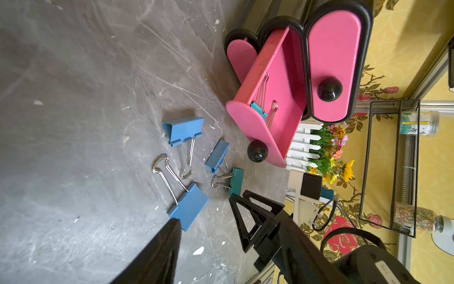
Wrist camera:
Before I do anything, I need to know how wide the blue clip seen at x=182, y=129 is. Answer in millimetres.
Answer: 28
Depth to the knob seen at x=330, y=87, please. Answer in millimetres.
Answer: 223
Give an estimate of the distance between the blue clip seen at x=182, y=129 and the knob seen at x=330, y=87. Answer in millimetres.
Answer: 210
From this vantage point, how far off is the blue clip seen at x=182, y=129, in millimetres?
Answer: 190
